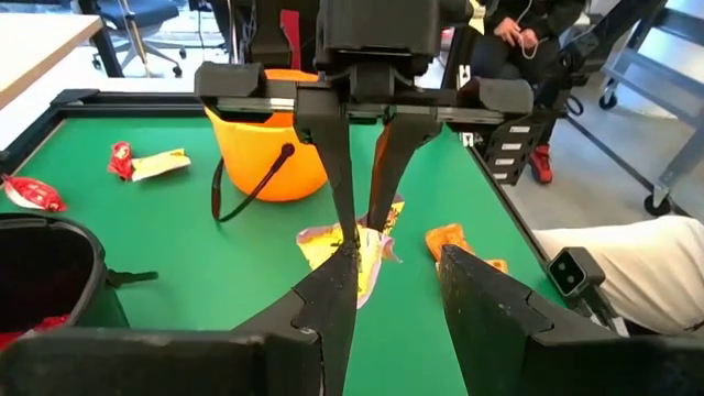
**how far between the spot at x=55, y=133 and the spot at x=560, y=241
Measure in inches. Round it. Digits only.**
35

**Is the spot at x=10, y=182 more in the foreground than the spot at x=179, y=141? Return a boolean.**
true

**What's farther from the viewpoint: the spot at x=560, y=241 or the spot at x=481, y=222?**
spot at x=560, y=241

